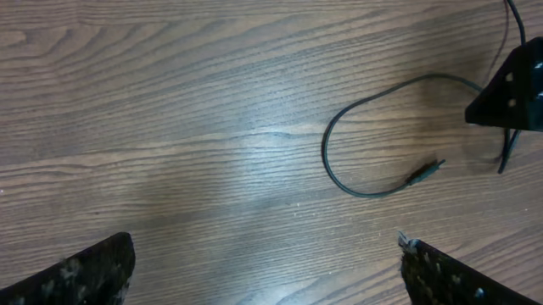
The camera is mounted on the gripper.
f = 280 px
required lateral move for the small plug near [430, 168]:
Right
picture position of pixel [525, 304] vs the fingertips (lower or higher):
Lower
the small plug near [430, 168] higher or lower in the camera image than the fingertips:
Higher
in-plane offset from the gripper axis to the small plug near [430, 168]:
Right by 7.2 in, down by 3.2 in
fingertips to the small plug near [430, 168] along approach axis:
8.1 in
